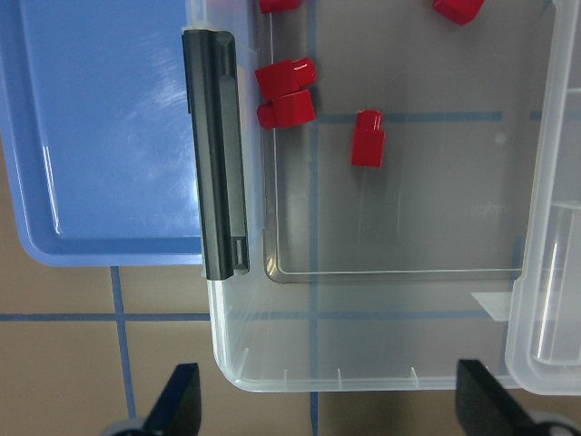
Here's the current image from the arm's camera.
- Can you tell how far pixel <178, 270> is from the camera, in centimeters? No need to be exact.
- approximately 51 centimeters
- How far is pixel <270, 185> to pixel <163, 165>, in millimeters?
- approximately 121 millimeters
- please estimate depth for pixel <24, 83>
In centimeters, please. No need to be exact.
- approximately 45 centimeters
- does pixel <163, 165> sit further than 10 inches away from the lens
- yes
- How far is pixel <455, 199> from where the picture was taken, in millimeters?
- approximately 479 millimeters
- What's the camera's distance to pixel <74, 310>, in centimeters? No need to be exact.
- approximately 52 centimeters
